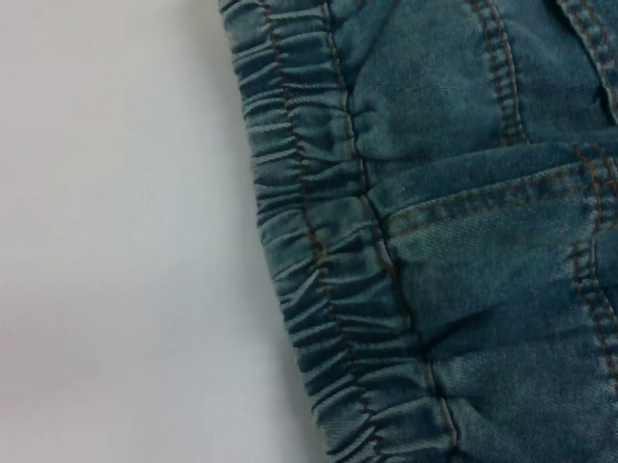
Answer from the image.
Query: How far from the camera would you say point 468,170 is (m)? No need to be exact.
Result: 0.19 m
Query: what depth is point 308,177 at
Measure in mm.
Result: 210 mm
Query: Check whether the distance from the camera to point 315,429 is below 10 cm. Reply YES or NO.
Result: NO
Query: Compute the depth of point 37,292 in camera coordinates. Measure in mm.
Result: 216 mm
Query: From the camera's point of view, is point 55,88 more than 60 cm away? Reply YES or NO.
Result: NO
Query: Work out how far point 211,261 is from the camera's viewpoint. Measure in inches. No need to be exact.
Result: 8 in
